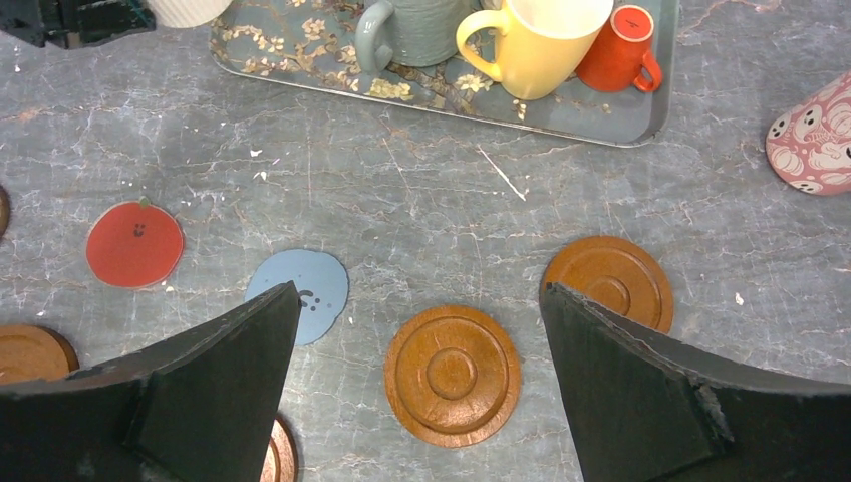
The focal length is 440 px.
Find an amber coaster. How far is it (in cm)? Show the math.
Location: (453, 364)
Endpoints: (430, 309), (474, 443)
Apparent span = sqrt((474 - 430)^2 + (443 - 309)^2) = 141 px
Real span ≈ 10.8 cm
Depth = focal length * real span / apparent span = 440 * 10.8 / 141 = 33.7 cm
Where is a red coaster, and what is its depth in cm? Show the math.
Location: (133, 248)
Endpoints: (112, 286), (156, 207)
Apparent span = sqrt((156 - 112)^2 + (286 - 207)^2) = 90 px
Real span ≈ 7.8 cm
Depth = focal length * real span / apparent span = 440 * 7.8 / 90 = 38.1 cm
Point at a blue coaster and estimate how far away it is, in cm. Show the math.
Location: (305, 266)
Endpoints: (268, 259), (335, 318)
Apparent span = sqrt((335 - 268)^2 + (318 - 259)^2) = 89 px
Real span ≈ 8.0 cm
Depth = focal length * real span / apparent span = 440 * 8.0 / 89 = 39.6 cm
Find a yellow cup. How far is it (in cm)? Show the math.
Location: (548, 29)
Endpoints: (460, 50), (587, 50)
Apparent span = 587 - 460 = 127 px
Real span ≈ 9.9 cm
Depth = focal length * real span / apparent span = 440 * 9.9 / 127 = 34.3 cm
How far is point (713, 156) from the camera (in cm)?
40.3
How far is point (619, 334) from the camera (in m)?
0.096
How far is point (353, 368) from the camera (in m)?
0.358
